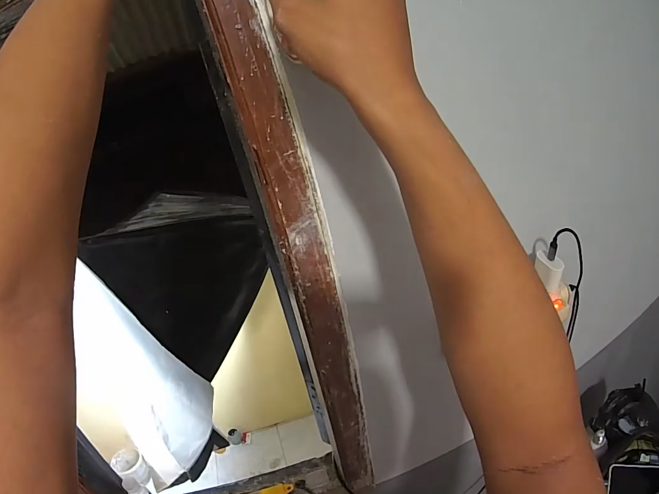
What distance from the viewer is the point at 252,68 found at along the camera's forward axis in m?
0.306

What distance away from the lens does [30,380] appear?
0.123 m

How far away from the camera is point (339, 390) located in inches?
18.21

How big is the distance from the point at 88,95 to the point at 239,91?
0.525 ft

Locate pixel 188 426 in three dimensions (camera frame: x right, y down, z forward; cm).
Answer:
(-26.9, 36.3, 67.9)

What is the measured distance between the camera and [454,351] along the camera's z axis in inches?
9.07

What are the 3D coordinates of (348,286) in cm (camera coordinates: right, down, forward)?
(2.1, 4.1, 41.1)

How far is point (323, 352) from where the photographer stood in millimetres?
434

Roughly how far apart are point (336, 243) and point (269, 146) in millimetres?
118

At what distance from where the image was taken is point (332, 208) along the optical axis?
14.80 inches

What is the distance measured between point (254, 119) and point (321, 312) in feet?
0.693

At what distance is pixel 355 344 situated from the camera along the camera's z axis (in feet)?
1.455

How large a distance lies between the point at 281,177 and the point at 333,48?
172 mm

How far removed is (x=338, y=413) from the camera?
48.0cm

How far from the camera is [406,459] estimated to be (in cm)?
57.2

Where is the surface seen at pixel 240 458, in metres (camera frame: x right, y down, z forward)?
(-0.441, 1.169, 1.866)
